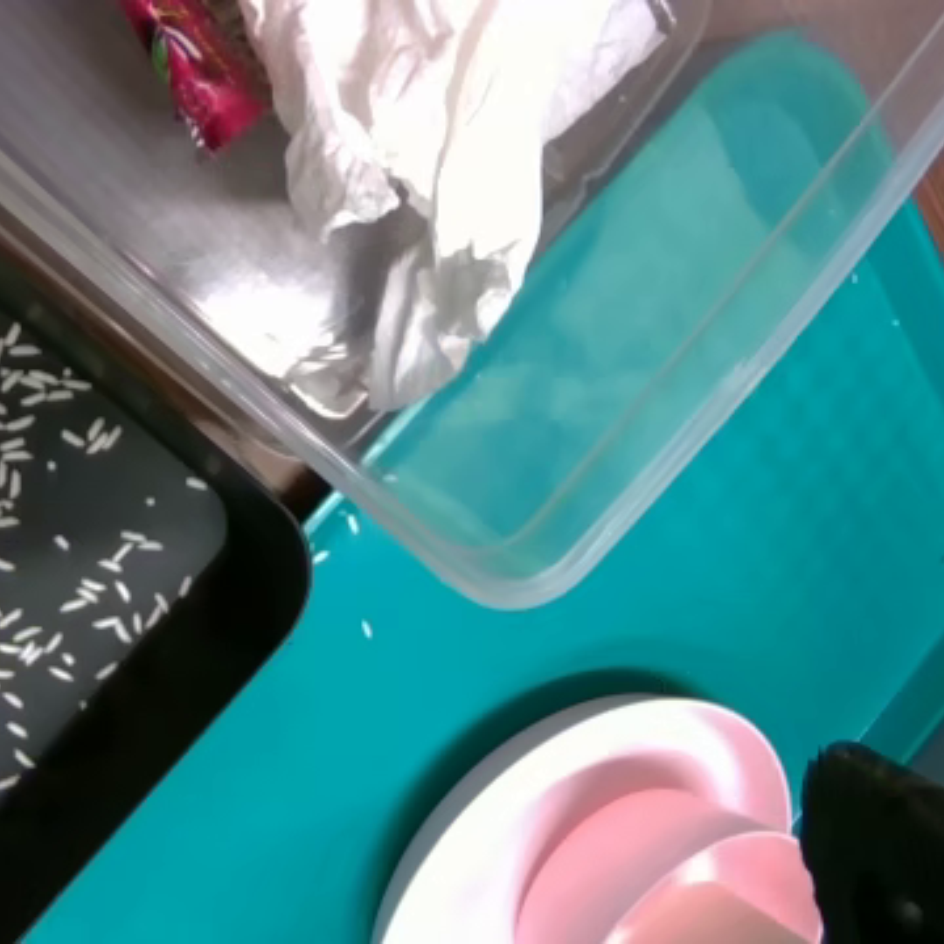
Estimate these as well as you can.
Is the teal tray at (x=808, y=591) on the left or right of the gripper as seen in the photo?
right
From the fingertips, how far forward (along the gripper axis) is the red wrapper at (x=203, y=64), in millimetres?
about 139 millimetres
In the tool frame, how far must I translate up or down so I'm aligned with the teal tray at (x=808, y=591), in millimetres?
down: 123 millimetres
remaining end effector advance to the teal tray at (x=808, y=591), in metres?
about 0.219 metres
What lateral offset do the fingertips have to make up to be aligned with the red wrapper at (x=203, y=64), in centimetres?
left: 4.3 centimetres
